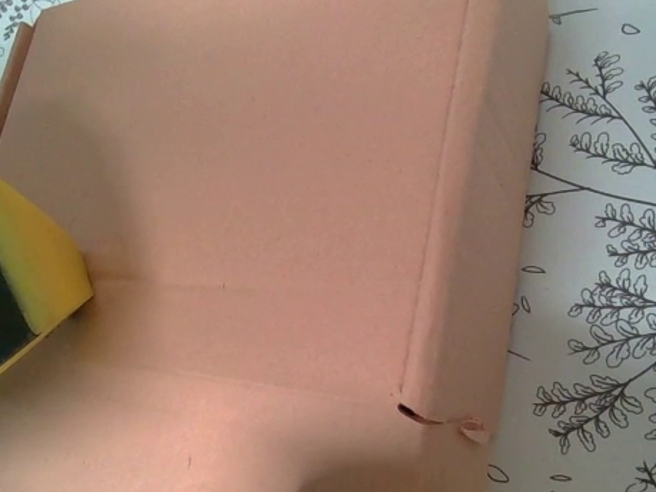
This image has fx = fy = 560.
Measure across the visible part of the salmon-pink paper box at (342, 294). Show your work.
Actual span ≈ 10.6 cm
Edge pixels: (68, 229), (507, 333)
Span in pixels = √((507 - 68)² + (333 - 229)²) = 451 px
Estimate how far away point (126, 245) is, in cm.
12.4
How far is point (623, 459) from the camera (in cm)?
10.7
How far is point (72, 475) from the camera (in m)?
0.119
